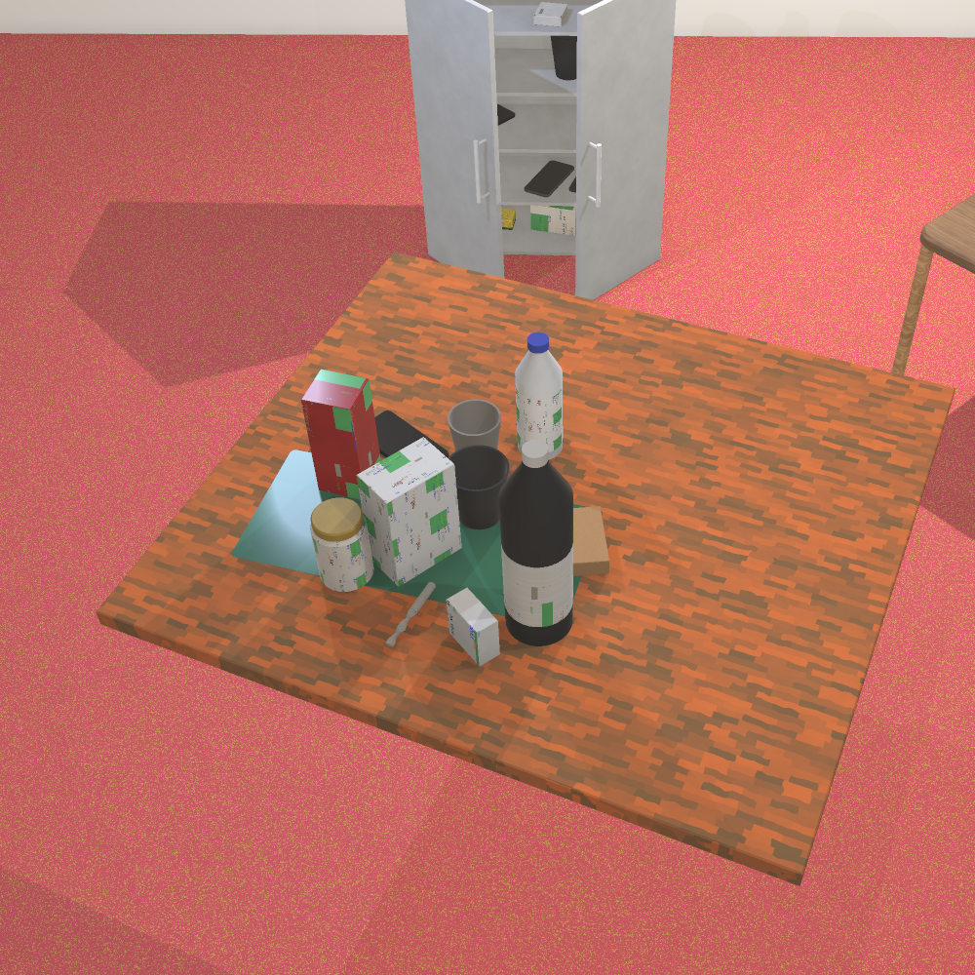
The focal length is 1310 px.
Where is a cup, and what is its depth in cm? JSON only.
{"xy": [479, 475], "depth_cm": 183.5}
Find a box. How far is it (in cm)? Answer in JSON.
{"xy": [473, 626], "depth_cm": 161.5}
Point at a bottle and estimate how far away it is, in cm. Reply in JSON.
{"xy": [539, 396], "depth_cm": 181.7}
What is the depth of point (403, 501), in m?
1.656
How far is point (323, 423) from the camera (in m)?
1.778
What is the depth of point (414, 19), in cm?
299.3
